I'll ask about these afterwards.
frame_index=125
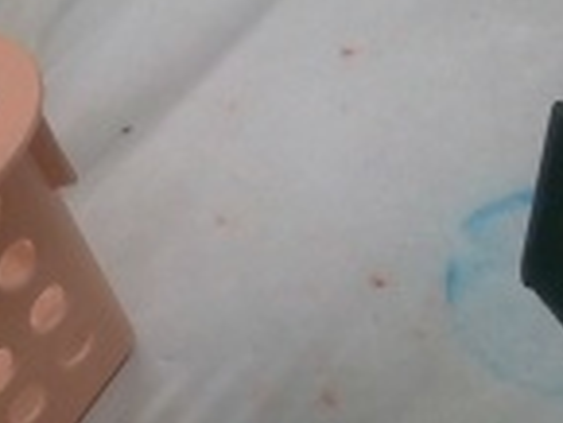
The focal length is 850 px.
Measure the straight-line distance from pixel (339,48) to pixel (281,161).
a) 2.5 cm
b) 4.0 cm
b) 4.0 cm
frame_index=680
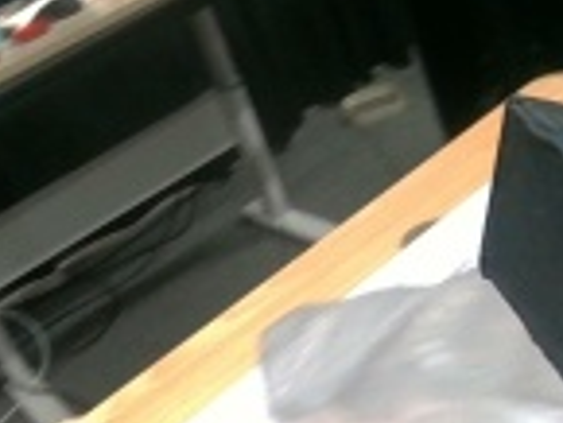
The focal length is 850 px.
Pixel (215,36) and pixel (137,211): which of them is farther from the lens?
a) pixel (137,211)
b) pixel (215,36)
a) pixel (137,211)
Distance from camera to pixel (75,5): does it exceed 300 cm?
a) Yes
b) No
b) No
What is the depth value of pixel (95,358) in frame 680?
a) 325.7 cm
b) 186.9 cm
b) 186.9 cm
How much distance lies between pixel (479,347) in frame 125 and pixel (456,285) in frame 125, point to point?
1.5 cm
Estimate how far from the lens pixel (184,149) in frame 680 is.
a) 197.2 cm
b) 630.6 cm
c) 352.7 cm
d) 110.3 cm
a) 197.2 cm
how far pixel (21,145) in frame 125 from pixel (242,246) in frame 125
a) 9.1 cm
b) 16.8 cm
a) 9.1 cm
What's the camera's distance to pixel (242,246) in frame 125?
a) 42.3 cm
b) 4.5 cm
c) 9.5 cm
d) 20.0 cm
d) 20.0 cm
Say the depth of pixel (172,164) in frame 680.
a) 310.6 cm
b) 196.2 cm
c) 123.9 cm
b) 196.2 cm
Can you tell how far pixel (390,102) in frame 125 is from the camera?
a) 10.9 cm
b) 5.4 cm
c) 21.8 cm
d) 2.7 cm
c) 21.8 cm
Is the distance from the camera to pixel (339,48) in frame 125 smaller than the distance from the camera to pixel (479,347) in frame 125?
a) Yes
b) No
b) No
